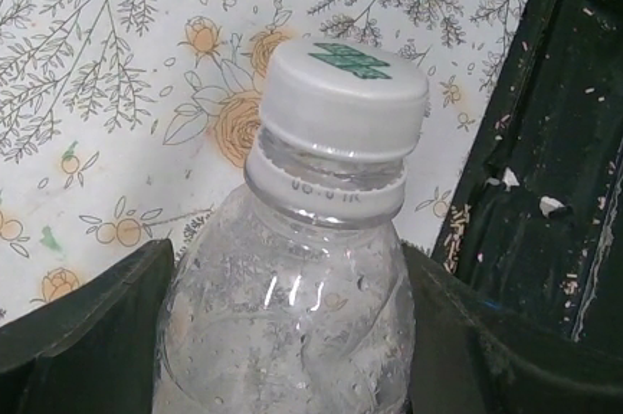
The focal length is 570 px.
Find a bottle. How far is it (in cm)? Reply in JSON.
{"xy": [287, 328], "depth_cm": 10.7}
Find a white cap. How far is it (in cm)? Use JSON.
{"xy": [344, 101], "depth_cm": 9.2}
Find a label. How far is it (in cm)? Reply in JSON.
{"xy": [344, 58], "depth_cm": 10.2}
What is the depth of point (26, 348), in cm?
7.9
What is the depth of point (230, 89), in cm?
28.3
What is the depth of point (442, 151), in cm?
29.8
